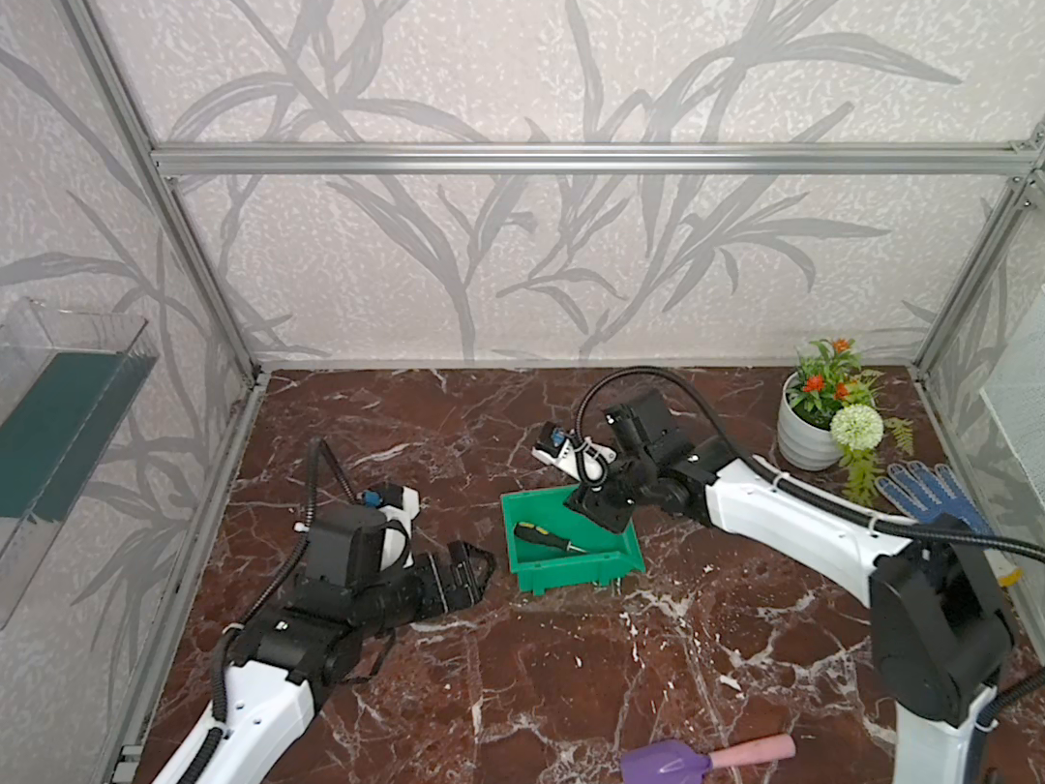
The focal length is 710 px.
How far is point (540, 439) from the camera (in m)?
0.80
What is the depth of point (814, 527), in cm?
57.0
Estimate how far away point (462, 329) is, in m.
1.22
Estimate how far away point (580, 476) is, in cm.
80.3
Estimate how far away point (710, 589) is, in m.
0.97
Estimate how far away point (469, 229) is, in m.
1.08
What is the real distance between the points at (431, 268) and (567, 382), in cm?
29.3
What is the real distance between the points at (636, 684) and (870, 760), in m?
0.28
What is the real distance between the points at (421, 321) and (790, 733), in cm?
82.9
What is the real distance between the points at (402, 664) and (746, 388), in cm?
70.8
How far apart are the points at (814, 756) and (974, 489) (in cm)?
55.1
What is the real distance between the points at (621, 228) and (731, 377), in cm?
32.8
